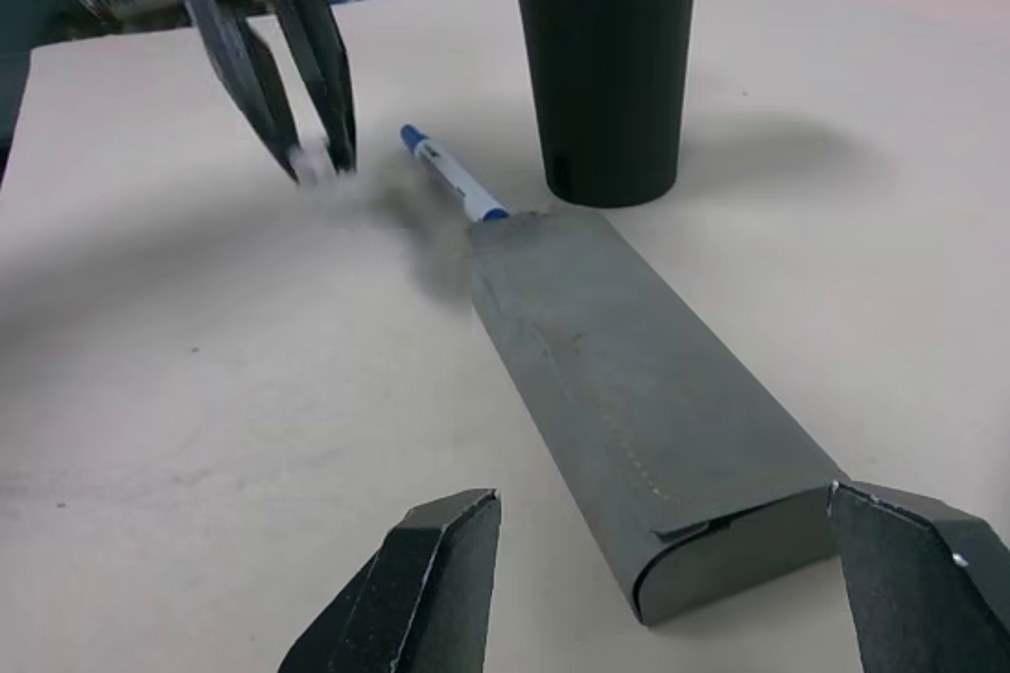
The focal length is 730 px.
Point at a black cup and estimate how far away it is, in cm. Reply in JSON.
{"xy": [609, 52], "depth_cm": 25.5}
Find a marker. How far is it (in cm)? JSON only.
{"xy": [481, 205], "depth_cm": 28.5}
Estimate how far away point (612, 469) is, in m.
0.155
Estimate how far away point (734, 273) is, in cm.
25.7
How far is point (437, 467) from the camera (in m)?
0.196
